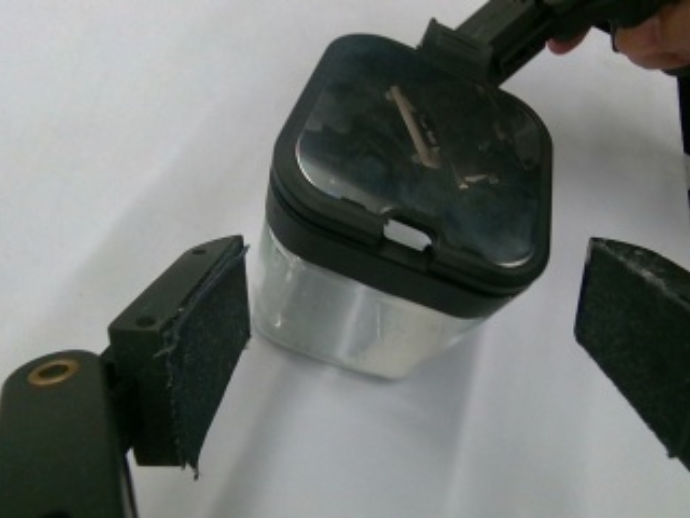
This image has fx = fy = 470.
A gripper closing on the black lid at column 408, row 197 needs an opening of about 0.070 m.
The estimated depth of the black lid at column 408, row 197 from the camera is 0.113 m.
